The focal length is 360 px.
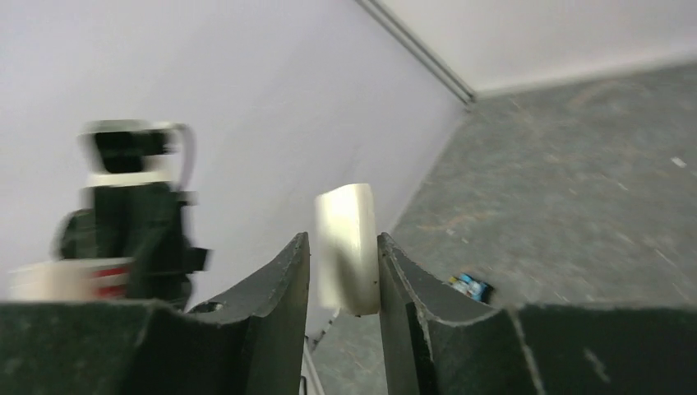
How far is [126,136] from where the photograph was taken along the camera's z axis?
0.972ft

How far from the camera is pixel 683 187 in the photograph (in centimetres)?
37.1

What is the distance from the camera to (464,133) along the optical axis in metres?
0.784

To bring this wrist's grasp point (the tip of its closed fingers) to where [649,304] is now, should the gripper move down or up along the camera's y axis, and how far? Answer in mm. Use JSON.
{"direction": "down", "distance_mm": 85}

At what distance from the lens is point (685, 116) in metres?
0.409

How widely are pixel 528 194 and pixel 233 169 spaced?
1.863 ft

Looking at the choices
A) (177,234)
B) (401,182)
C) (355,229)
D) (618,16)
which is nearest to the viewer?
(355,229)

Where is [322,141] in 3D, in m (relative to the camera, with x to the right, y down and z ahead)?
(-0.055, -0.131, 0.810)

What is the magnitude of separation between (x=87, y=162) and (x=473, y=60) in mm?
808

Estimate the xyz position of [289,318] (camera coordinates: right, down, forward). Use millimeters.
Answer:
(-13, 27, 79)

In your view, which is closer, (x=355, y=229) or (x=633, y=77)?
(x=355, y=229)

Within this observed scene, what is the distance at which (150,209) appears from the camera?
27.9 cm

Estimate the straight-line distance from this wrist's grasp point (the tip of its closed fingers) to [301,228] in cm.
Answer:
68.7

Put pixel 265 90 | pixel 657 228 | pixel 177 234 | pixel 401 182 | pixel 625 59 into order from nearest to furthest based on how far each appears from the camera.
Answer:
pixel 177 234 → pixel 657 228 → pixel 625 59 → pixel 265 90 → pixel 401 182

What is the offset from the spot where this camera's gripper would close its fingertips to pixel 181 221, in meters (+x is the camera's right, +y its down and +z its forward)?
(-0.136, 0.002, 0.145)

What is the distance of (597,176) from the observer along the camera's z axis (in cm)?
45.7

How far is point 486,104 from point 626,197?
0.416m

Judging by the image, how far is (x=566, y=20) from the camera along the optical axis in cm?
53.3

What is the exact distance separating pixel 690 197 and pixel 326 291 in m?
0.426

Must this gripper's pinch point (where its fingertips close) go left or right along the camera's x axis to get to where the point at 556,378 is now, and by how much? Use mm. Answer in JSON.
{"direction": "right", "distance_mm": 19}

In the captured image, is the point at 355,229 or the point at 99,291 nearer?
the point at 355,229

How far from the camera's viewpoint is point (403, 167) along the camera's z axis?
2.899ft

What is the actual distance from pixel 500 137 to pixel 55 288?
2.233 feet

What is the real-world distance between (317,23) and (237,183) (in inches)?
15.15

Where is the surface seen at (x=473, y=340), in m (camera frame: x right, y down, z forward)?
(0.014, 0.016, 0.040)

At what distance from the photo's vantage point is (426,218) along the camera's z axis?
28.39 inches
